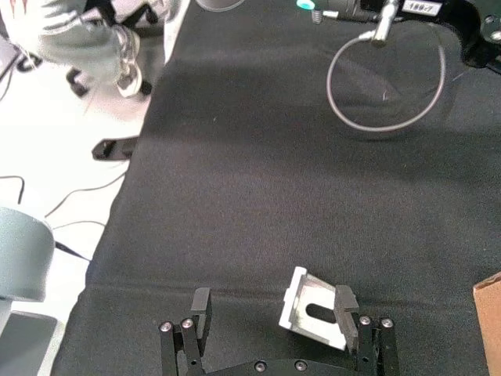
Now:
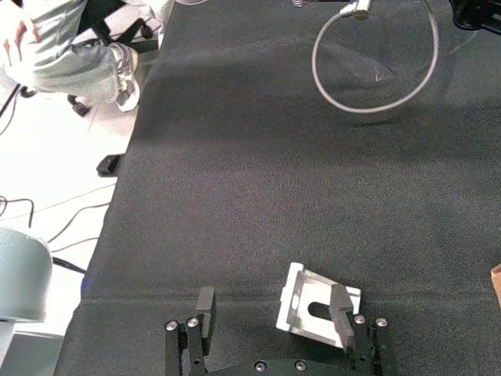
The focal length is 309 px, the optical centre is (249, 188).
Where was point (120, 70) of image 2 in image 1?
[123, 53]
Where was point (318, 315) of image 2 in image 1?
[315, 316]
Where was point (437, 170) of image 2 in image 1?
[433, 190]
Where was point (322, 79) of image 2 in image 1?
[333, 94]
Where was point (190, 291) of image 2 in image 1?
[195, 284]
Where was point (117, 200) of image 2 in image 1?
[126, 191]
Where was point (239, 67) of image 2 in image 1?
[252, 72]
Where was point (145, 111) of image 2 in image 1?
[157, 105]
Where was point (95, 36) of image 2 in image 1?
[100, 16]
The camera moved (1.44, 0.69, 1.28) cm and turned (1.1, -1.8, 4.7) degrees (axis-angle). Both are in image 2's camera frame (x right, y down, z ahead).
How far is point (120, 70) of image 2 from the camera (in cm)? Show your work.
Match in image 1: (123, 53)
Lens distortion: small
Without the rotation = (123, 53) rotated by (-1.1, 1.8, -4.7) degrees = (125, 72)
Shift in x = 125 - 120 = 5 px, too small to triangulate
Estimated depth ≈ 128.8 cm
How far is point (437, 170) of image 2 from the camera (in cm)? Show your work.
Match in image 1: (433, 190)
Lens distortion: small
Without the rotation = (433, 190) rotated by (-1.1, 1.8, -4.7) degrees = (446, 180)
Shift in y = 180 - 170 = 10 px
Pixels from centre = 180 - 188 = -8 px
Depth = (focal length × move down - pixels from centre × move ahead) / shift = (309 × 0.69 - (-8) × 1.28) / 10 = (213.21 - (-10.24)) / 10 = 223.45 / 10 = 22.3 cm
